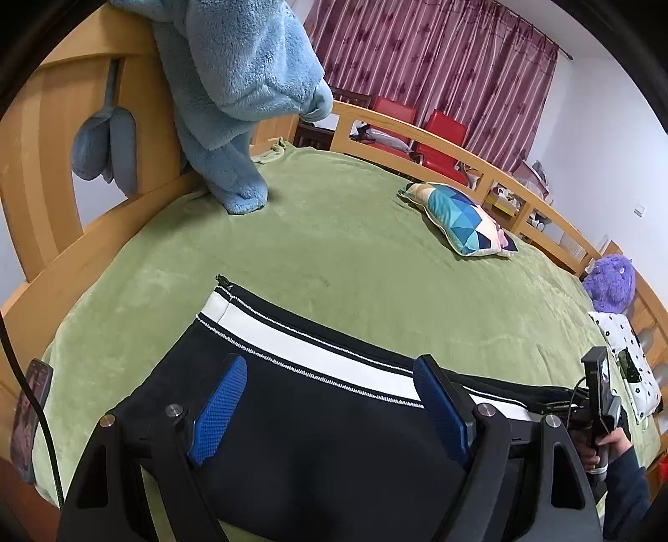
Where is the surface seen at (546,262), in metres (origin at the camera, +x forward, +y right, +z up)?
(0.941, 1.074, 0.138)

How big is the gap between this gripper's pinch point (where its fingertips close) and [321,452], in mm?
124

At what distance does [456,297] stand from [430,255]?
5.33 inches

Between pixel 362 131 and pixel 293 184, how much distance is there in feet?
4.481

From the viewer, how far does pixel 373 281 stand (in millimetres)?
422

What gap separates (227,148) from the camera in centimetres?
41.5

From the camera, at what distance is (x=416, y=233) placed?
62.2 centimetres

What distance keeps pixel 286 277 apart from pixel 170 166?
31.6cm

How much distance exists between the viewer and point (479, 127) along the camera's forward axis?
1.722 metres

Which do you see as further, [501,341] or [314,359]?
[501,341]

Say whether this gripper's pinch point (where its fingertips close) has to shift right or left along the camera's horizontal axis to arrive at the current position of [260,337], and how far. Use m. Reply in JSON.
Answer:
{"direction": "left", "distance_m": 0.072}

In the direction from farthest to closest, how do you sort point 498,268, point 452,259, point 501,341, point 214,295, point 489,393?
point 498,268
point 452,259
point 501,341
point 489,393
point 214,295

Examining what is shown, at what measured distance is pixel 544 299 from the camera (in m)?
0.626

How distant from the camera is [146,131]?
10.63 inches

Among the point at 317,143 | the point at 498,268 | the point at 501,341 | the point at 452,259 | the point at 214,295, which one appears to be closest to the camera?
the point at 214,295

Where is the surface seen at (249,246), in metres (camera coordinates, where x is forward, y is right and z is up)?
(0.400, -0.132, 0.070)

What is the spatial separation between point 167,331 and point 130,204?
0.246 meters

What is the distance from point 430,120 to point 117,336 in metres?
2.357

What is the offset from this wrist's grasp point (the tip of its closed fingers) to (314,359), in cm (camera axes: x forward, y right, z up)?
(12.5, -1.6, -3.6)

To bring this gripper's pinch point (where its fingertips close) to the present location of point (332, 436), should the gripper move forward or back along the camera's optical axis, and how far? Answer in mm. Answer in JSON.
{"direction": "forward", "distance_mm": 75}

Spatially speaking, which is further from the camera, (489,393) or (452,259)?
(452,259)

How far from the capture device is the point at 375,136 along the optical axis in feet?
5.270

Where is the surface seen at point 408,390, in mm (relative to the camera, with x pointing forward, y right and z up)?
(256, 84, -110)

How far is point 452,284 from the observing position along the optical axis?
1.616 feet

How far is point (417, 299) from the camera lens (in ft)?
1.380

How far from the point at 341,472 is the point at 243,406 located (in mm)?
105
